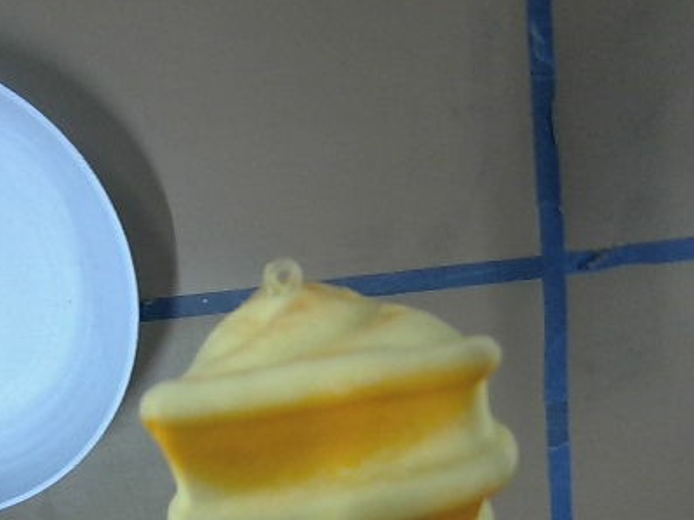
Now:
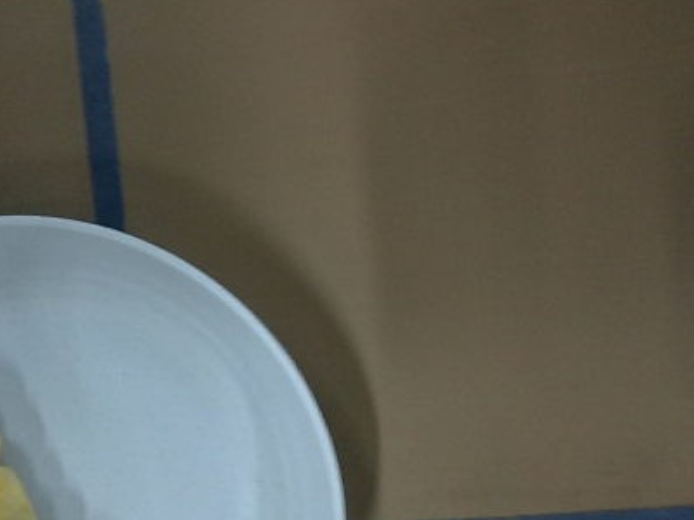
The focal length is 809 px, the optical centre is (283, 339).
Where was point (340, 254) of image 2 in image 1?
[127, 76]
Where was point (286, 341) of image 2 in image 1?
[92, 150]
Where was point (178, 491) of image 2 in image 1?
[19, 277]
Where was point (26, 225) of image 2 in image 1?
out of view
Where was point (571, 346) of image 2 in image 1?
[315, 144]
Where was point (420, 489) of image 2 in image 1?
[208, 267]
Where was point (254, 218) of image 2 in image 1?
[57, 48]
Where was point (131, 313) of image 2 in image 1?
out of view
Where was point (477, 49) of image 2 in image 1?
out of view
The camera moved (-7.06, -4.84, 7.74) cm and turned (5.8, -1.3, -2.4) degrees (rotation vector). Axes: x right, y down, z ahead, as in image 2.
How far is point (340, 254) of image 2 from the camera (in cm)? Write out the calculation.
Same point in image 1: (127, 76)
Lens distortion: small
Corrected for the turn = (127, 76) rotated by (-5.8, 1.3, 2.4) degrees = (159, 159)
Parallax in x = 159 - 340 = -181 px
Pixels from centre = 159 - 283 = -124 px
Depth = (focal length × move right - pixels from centre × move ahead) / parallax = (809 × (-7.06) - (-124) × 7.74) / (-181) = (-5711.54 - (-959.76)) / (-181) = -4751.78 / (-181) = 26.3 cm
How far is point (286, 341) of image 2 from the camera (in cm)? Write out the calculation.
Same point in image 1: (92, 150)
Lens distortion: small
Corrected for the turn = (92, 150) rotated by (-5.8, 1.3, 2.4) degrees = (121, 228)
Parallax in x = 121 - 286 = -165 px
Pixels from centre = 121 - 283 = -162 px
Depth = (focal length × move right - pixels from centre × move ahead) / parallax = (809 × (-7.06) - (-162) × 7.74) / (-165) = (-5711.54 - (-1253.88)) / (-165) = -4457.66 / (-165) = 27.0 cm
